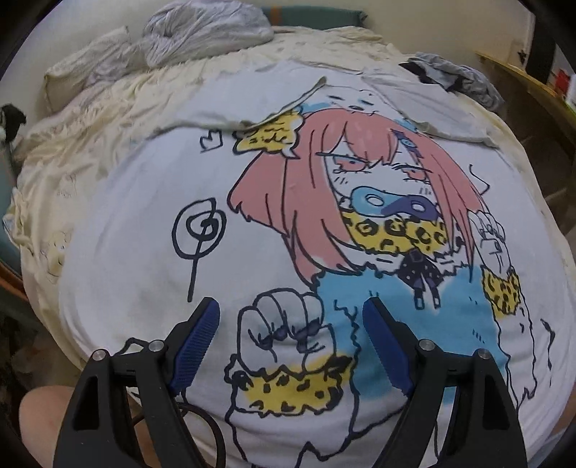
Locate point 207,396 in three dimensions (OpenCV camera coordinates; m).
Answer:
(-0.045, 0.087, 0.096)

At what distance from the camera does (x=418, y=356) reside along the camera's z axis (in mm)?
64

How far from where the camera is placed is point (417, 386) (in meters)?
0.049

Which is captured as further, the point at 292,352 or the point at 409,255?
the point at 409,255

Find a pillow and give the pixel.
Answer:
[90,61]

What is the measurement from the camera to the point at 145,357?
6.0 centimetres

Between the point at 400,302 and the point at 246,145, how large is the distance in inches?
7.96

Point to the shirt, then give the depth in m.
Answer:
(413,104), 0.307 m

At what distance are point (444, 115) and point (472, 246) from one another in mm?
319

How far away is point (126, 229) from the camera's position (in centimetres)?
15.9

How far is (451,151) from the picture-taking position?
232 mm

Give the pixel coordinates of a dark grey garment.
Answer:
(457, 75)

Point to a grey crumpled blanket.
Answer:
[205, 28]

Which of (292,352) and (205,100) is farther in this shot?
(205,100)

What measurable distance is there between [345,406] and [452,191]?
226 millimetres

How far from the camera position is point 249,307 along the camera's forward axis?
12.8 cm

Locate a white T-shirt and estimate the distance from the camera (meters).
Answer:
(151,223), 0.163 meters

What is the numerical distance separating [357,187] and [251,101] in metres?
0.225

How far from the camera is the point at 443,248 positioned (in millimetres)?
150

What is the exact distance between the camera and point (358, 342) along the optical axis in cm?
11.4

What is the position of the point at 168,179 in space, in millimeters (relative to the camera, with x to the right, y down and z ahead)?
(-117, -60, 192)

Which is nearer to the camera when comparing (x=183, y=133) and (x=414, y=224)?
(x=414, y=224)
